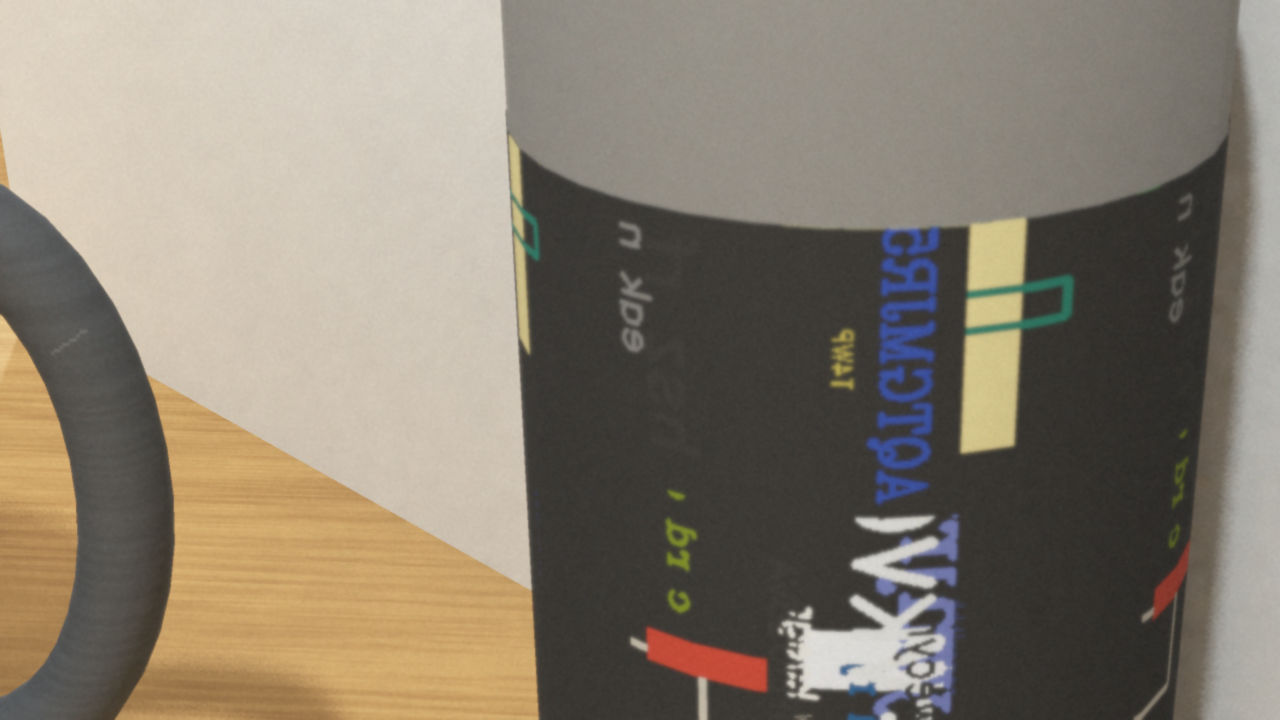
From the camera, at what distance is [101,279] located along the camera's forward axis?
0.385 m

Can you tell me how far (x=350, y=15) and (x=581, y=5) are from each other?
0.475 ft

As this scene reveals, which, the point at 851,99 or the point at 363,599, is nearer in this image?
the point at 851,99

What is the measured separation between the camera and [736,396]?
0.537 feet

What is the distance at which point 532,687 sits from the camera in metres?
0.284

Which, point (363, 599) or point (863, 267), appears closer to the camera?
point (863, 267)

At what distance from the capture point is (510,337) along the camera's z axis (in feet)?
0.958

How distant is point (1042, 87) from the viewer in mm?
153

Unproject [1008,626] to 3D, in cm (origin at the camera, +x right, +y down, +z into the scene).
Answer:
(3.1, 2.2, 17.1)

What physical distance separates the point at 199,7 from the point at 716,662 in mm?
190

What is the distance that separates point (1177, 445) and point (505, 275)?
130 millimetres

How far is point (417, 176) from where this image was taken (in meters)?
0.297

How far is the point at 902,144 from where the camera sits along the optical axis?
15.3 cm

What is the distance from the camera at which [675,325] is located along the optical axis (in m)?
0.164

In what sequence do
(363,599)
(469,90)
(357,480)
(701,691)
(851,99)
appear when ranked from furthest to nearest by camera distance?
(357,480)
(363,599)
(469,90)
(701,691)
(851,99)

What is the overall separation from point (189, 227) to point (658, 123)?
21.0cm

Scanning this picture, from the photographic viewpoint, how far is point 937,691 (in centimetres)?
17.2

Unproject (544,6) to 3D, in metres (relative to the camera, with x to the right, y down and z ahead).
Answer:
(-0.008, -0.028, 0.164)

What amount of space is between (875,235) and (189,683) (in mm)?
163

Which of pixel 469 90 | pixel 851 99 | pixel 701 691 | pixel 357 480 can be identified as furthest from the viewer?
pixel 357 480

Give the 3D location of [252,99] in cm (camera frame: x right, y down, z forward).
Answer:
(-6.1, -4.1, 32.5)

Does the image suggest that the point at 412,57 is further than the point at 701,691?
Yes

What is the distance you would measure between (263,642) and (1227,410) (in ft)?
0.490
